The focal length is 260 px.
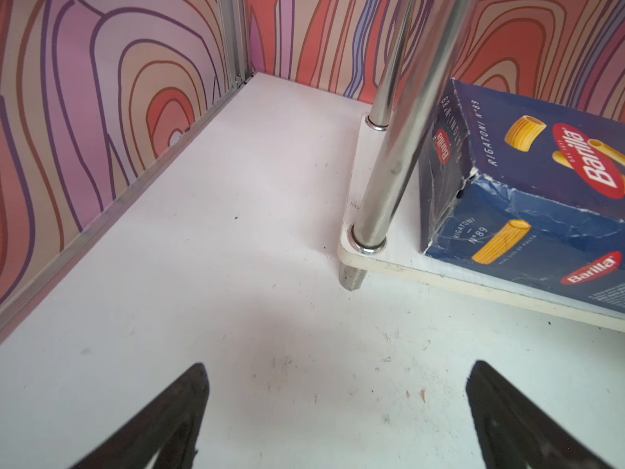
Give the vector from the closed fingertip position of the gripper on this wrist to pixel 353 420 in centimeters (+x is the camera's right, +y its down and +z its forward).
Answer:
(2.2, 7.6, 9.5)

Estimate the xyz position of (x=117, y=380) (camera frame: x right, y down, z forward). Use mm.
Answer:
(-133, 94, 196)

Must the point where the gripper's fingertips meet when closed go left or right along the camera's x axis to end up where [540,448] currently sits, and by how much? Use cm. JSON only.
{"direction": "right", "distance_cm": 4.4}

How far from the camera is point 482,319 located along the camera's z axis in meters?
0.239

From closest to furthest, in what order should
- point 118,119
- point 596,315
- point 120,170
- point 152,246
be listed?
point 596,315, point 152,246, point 118,119, point 120,170

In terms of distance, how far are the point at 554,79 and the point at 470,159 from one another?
0.427 meters

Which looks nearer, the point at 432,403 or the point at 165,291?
the point at 432,403

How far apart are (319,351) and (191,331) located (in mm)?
102

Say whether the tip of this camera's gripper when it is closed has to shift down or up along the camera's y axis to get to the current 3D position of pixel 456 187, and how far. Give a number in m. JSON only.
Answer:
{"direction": "up", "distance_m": 0.077}

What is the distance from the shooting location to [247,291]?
0.240 meters

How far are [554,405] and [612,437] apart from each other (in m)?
0.046

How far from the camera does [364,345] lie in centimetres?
22.0

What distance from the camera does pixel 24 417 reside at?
183 millimetres

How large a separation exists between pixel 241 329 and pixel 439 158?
20.6 centimetres

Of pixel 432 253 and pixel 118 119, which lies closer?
pixel 432 253

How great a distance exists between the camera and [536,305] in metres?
0.188

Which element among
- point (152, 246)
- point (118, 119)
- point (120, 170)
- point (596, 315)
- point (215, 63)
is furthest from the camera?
point (215, 63)

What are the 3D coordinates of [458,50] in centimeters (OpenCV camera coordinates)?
(5.8, -6.8, 9.8)

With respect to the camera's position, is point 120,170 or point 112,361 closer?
point 112,361

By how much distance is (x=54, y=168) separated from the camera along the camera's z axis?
0.273 meters

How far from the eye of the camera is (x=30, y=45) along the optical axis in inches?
9.11

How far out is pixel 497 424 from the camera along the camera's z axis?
0.228ft

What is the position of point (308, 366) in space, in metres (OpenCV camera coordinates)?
(-0.002, 0.097, 0.208)

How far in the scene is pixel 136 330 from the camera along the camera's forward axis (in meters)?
0.216

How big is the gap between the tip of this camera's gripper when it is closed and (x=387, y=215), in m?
0.106

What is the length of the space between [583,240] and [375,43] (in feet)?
1.377

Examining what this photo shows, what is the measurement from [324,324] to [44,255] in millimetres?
285
